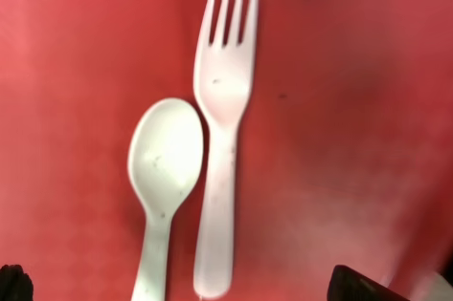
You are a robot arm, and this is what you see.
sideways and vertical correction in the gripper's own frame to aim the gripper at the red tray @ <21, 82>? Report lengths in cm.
6.4 cm to the left, 5.0 cm up
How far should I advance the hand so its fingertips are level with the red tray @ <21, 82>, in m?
0.059 m
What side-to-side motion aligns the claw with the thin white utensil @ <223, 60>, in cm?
1.9 cm to the right
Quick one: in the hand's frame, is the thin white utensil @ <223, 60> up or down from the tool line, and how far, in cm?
5.7 cm up
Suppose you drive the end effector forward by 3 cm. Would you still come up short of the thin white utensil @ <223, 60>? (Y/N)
Y
